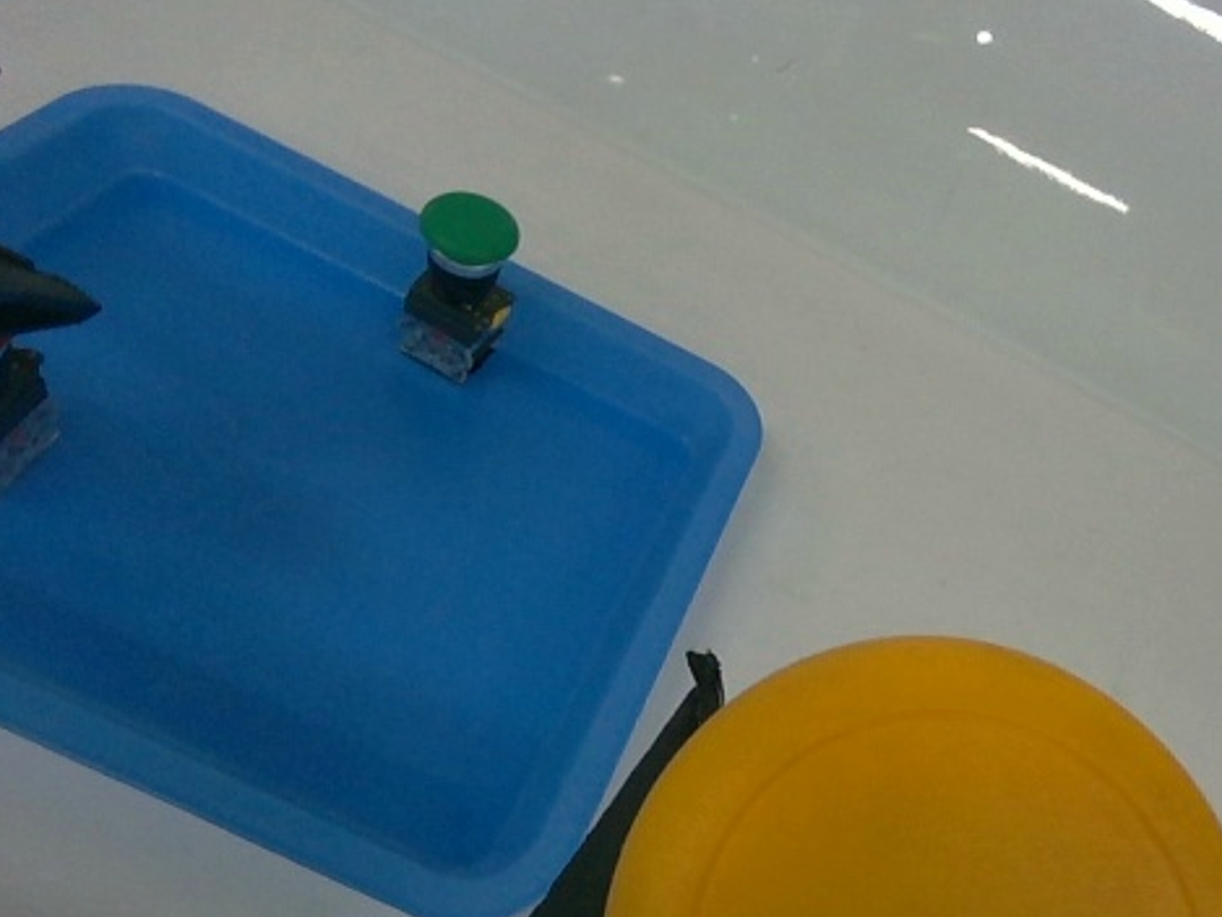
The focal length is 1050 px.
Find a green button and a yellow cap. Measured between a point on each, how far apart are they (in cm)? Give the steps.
Green button: pixel (472, 230), depth: about 40.0 cm
Yellow cap: pixel (928, 863), depth: about 6.4 cm
Gap across the image: about 17.4 cm
Depth gap = 40.0 - 6.4 = 33.6 cm
Distance = sqrt(gap across the image^2 + depth gap^2) = sqrt(17.4^2 + 33.6^2) = 37.8 cm
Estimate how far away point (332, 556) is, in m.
0.382
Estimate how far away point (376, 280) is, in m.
0.463
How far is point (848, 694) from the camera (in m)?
0.068
